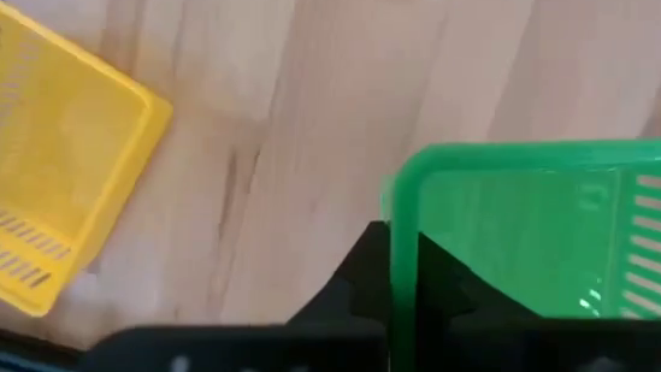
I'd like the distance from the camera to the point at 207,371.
about 3.5 cm
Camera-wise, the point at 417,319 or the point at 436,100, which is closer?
the point at 417,319
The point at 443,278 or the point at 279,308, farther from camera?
the point at 279,308
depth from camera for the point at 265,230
about 27.9 cm
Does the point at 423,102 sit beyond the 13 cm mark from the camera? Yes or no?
yes
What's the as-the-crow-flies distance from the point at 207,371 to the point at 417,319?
about 4.4 cm
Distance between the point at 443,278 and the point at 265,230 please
about 21.9 cm
